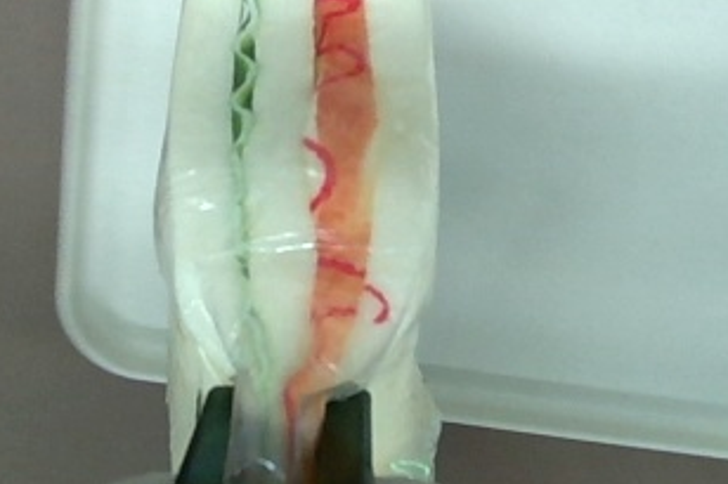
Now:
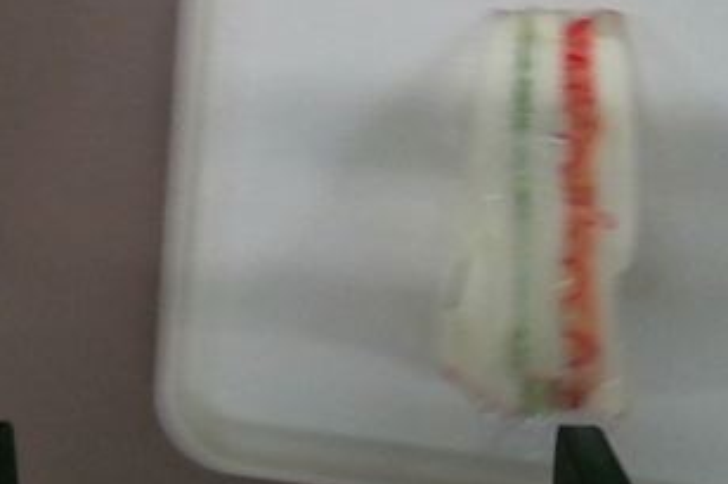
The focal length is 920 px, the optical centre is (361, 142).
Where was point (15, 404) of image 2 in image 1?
out of view
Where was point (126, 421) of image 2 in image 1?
[21, 329]
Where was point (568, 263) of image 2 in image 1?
moved
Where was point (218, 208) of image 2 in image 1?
[119, 102]
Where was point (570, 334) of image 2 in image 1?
moved
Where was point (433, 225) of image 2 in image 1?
hidden
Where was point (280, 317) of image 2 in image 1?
hidden
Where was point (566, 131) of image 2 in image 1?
moved
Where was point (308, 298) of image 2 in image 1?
hidden
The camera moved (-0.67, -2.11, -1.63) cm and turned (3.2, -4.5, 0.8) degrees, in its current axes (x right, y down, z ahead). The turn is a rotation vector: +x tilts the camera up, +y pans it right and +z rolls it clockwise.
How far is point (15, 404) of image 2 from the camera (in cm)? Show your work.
Match in image 1: out of view, so can't triangulate
Depth ≈ 39.7 cm
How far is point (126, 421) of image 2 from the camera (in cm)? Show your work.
Match in image 1: (21, 329)
Lens distortion: small
Without the rotation = (21, 329) rotated by (-3.2, 4.5, -0.8) degrees = (100, 382)
Disparity in y = 382 - 421 = -39 px
Pixels from centre = 382 - 142 = 240 px
Depth = (focal length * move down - pixels from centre * move ahead) / disparity = (920 * (-2.11) - 240 * (-1.63)) / (-39) = (-1941.2 - (-391.2)) / (-39) = -1550 / (-39) = 39.7 cm
